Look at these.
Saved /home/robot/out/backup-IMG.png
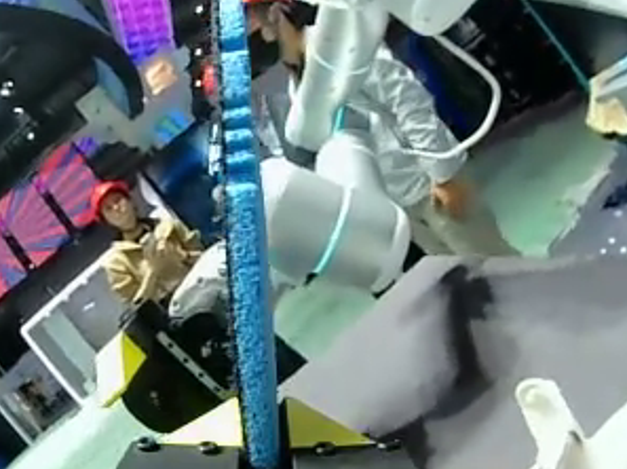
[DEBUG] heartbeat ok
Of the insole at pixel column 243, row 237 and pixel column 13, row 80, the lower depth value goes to the insole at pixel column 243, row 237.
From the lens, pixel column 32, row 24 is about 12.9 feet away.
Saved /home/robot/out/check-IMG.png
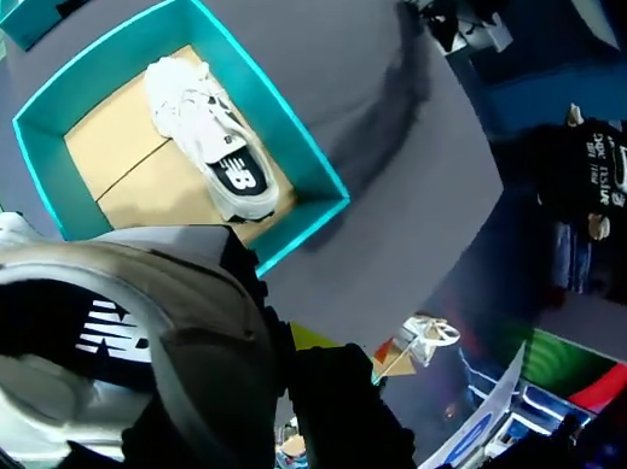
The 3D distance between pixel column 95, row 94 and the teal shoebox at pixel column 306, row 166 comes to 1.2 feet.
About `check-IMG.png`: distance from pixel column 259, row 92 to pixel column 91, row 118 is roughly 1.0 feet
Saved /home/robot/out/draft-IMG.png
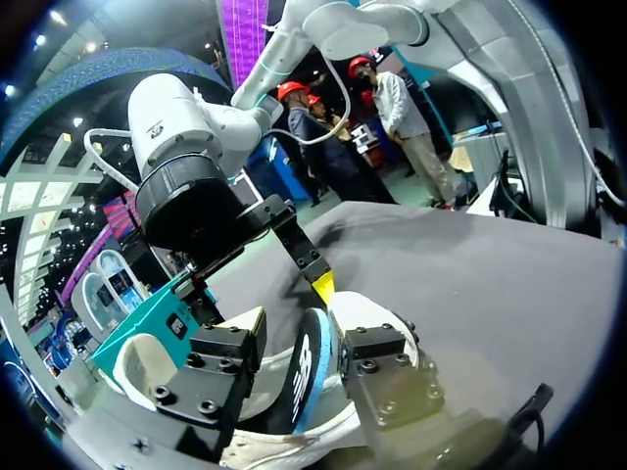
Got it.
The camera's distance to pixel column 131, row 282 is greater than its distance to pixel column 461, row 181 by 5.4 feet.
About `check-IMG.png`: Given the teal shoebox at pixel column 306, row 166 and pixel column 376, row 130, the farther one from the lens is pixel column 376, row 130.
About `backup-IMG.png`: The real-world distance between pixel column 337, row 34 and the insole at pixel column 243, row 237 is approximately 1.7 feet.
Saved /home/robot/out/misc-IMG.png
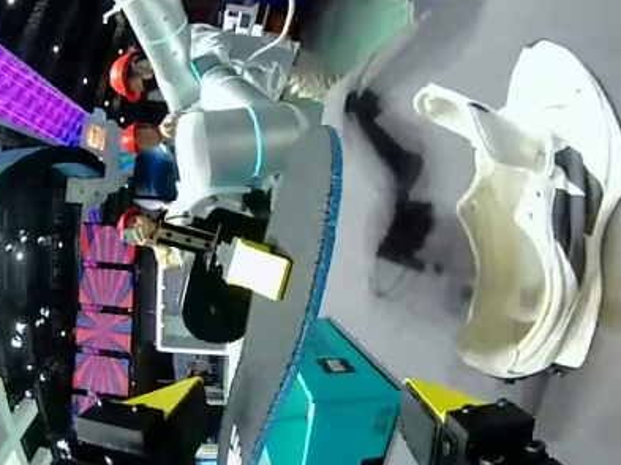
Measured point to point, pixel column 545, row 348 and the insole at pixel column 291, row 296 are 0.6 feet apart.
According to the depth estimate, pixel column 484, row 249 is 0.8 feet from the camera.
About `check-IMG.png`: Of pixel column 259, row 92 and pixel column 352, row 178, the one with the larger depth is pixel column 352, row 178.
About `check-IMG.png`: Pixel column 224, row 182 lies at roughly 1.1 feet from the camera.
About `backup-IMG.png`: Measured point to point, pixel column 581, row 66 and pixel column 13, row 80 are 20.1 feet apart.
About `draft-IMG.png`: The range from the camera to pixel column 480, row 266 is 0.6 feet.
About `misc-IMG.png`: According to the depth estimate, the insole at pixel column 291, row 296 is 0.5 feet from the camera.
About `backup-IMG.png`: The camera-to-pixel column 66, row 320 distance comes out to 19.5 feet.
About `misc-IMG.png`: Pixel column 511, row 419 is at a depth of 0.2 feet.
